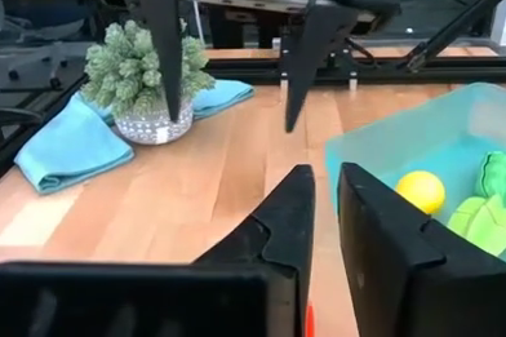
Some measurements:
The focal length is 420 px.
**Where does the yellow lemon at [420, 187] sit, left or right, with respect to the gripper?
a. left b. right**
b

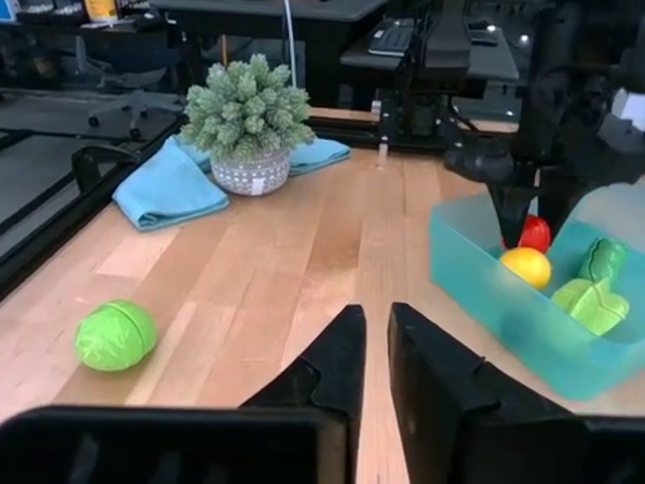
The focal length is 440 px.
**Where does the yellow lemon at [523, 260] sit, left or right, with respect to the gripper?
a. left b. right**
b

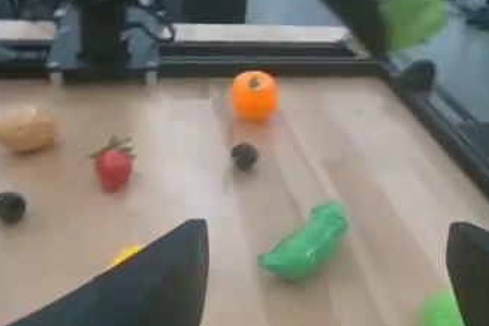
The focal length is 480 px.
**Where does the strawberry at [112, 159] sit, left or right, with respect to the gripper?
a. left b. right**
a

